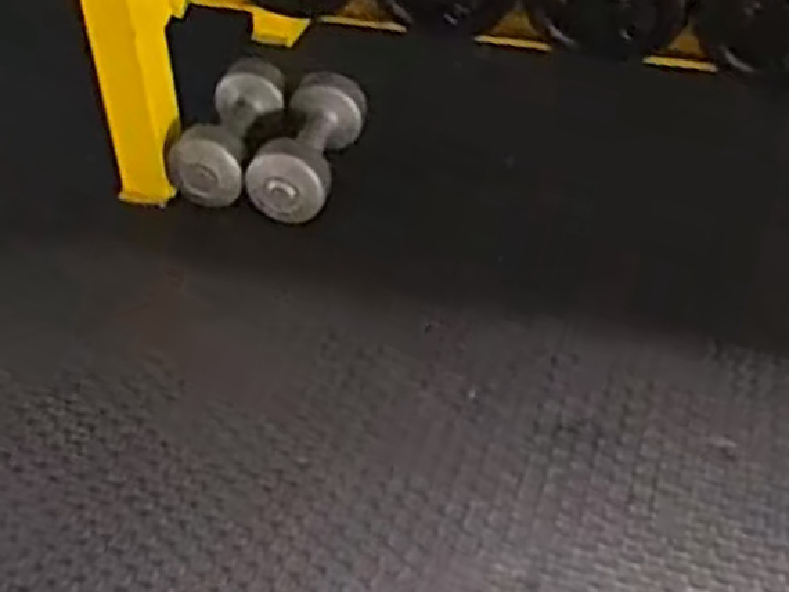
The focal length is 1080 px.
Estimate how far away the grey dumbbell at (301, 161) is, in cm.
128.5
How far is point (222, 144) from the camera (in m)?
1.247
